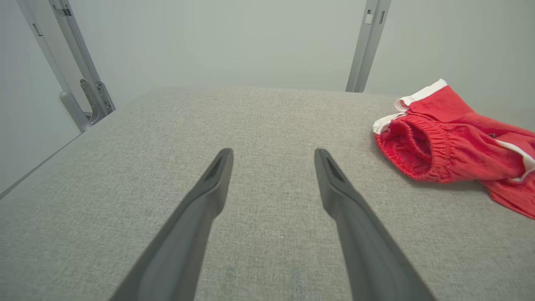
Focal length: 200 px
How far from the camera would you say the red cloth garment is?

205 mm.

